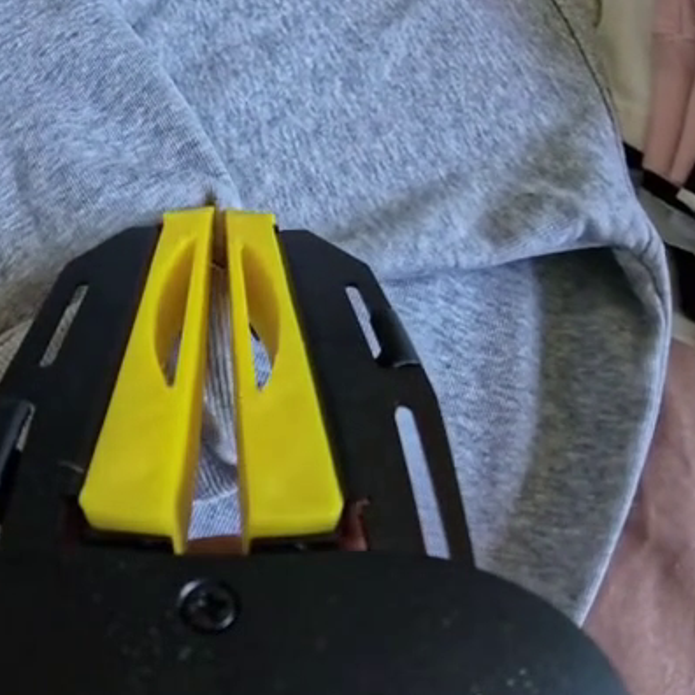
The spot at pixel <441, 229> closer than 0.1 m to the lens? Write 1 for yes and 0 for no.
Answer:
0
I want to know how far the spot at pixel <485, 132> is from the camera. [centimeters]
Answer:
31.3 cm.
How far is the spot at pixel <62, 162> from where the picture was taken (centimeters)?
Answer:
25.4 cm.
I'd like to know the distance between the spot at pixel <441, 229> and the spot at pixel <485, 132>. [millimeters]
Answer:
94 mm.
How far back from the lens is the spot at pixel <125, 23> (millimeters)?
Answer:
276 mm.
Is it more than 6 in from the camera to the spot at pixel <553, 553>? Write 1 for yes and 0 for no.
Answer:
1
